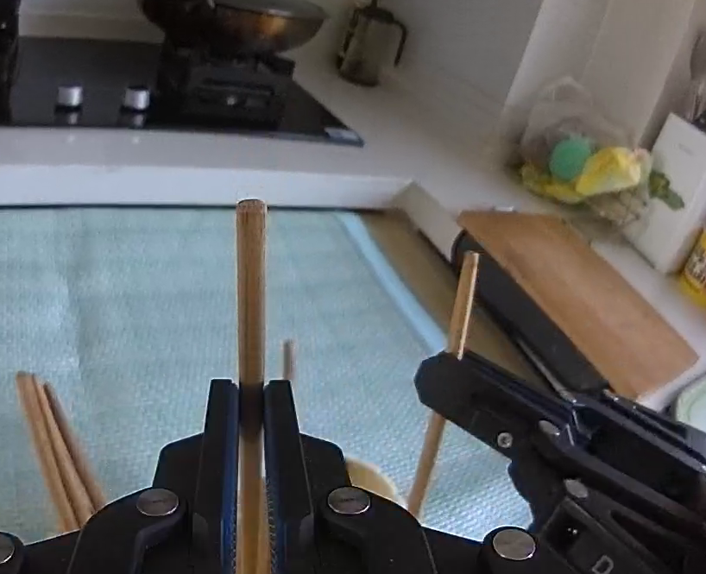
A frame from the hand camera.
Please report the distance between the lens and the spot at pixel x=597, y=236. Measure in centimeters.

83.2 centimeters.

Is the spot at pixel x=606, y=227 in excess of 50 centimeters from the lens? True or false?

True.

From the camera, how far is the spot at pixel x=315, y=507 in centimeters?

8.7 centimeters.

